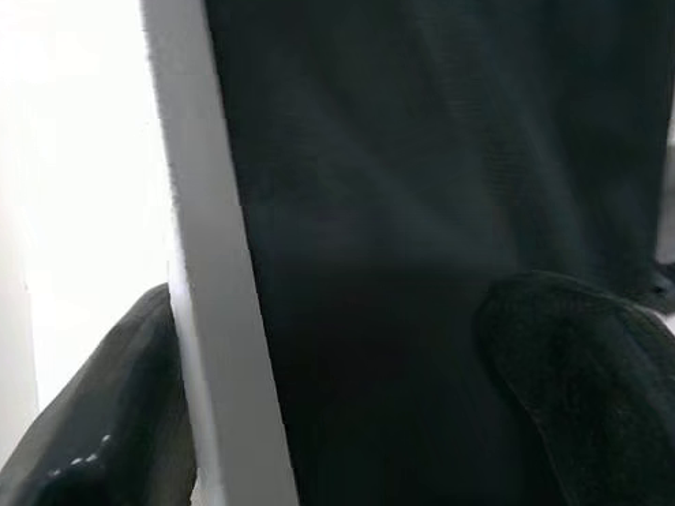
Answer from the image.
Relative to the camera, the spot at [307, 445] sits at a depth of 90 millimetres.
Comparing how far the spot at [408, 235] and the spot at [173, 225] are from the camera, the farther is the spot at [408, 235].
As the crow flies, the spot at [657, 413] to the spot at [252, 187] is 68 millimetres.
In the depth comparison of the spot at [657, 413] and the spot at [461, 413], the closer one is the spot at [657, 413].
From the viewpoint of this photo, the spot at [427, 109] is 105 millimetres away.
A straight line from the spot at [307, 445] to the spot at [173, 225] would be 42 millimetres long.
